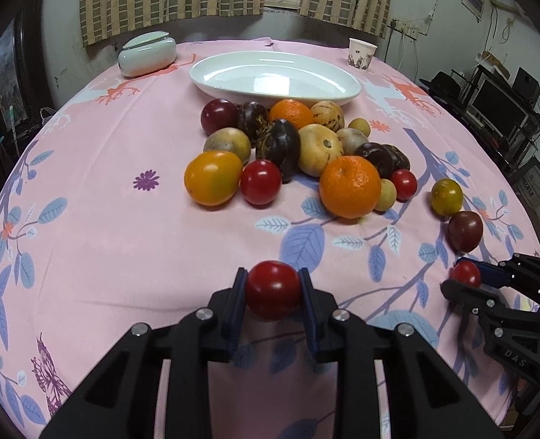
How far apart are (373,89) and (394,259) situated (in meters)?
0.372

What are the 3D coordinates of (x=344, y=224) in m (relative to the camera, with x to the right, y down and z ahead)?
(0.056, 0.004, 0.157)

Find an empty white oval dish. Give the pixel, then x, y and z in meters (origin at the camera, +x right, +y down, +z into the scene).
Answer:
[275,78], at (0.009, -0.230, 0.303)

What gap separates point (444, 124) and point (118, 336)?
56.3 cm

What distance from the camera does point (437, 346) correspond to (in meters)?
0.101

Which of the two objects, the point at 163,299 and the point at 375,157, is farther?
the point at 375,157

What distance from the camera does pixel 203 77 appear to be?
0.894 feet

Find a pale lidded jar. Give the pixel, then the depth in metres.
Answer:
(147, 57), 0.297 metres

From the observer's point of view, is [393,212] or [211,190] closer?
[211,190]

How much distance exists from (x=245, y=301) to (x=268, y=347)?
0.029 metres

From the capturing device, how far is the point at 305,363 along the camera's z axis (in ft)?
0.326

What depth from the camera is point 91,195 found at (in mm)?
149

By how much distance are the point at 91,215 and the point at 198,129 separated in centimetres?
14.0

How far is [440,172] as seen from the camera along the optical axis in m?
0.220

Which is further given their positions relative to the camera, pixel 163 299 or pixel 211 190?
pixel 211 190

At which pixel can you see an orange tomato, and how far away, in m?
(213, 177), 0.137 m

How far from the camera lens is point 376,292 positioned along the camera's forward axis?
0.418 feet

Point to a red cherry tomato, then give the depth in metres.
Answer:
(273, 289), 0.102 metres

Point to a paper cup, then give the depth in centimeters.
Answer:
[361,53], 37.4 centimeters

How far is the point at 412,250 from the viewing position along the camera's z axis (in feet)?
0.488

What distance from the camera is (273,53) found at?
0.337 m

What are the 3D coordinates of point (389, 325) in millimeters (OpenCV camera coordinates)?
(77, 68, 113)
